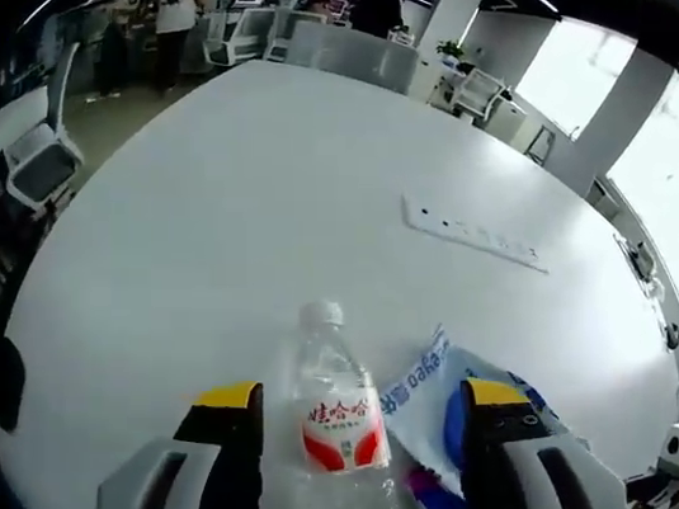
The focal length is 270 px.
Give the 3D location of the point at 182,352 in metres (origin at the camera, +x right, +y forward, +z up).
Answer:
(-0.125, 0.174, -0.074)

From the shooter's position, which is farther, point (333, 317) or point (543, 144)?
point (543, 144)

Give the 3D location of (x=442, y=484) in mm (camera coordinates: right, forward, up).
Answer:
(67, 123, -158)

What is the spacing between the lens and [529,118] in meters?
2.635

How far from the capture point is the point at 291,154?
0.357 metres

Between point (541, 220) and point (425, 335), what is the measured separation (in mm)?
471

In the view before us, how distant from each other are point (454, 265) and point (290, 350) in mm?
217

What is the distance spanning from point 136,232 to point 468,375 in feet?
1.155

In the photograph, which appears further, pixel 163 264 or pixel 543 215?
pixel 543 215

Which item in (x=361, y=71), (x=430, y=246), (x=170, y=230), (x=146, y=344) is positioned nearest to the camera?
(x=146, y=344)

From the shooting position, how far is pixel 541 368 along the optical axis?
0.791 feet

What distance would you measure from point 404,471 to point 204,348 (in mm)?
180

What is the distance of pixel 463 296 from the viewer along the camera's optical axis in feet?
0.915

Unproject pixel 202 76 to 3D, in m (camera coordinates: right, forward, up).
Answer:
(-1.553, 2.196, 1.961)

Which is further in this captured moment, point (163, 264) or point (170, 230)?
point (170, 230)

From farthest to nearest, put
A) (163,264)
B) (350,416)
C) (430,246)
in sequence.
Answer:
1. (430,246)
2. (163,264)
3. (350,416)

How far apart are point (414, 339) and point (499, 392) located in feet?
0.507

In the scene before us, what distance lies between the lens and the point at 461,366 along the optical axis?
20.5cm

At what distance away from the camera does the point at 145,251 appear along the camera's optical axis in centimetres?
21.3

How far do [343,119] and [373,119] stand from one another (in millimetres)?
78

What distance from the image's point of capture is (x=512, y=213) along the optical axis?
44.0cm

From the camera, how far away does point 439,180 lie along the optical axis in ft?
1.379

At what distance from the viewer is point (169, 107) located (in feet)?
1.251
